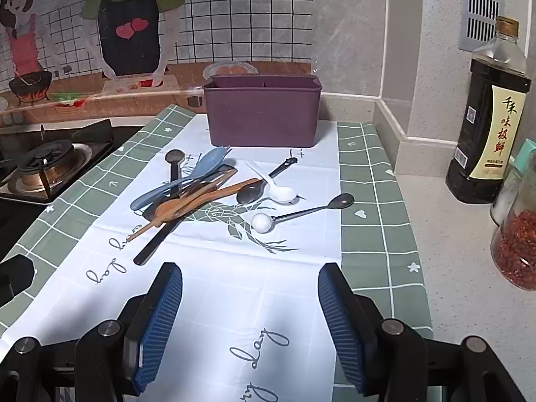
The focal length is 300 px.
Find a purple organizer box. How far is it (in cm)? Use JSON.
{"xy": [260, 109], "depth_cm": 47.1}
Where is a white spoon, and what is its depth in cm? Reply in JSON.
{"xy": [279, 194], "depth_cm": 39.0}
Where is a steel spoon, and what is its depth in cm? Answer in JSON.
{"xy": [263, 223], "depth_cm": 33.1}
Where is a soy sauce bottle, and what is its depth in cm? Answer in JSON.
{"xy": [500, 83], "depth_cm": 26.2}
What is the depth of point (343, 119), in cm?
59.4
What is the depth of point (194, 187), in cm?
40.8
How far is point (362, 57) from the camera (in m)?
0.533
